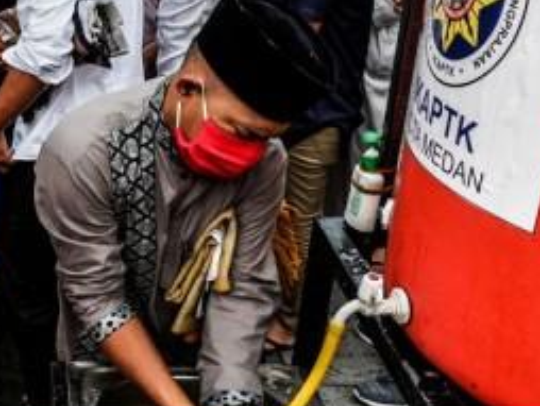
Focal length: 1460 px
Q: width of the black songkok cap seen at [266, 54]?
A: about 0.17 m
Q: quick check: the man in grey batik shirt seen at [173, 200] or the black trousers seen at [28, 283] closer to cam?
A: the man in grey batik shirt
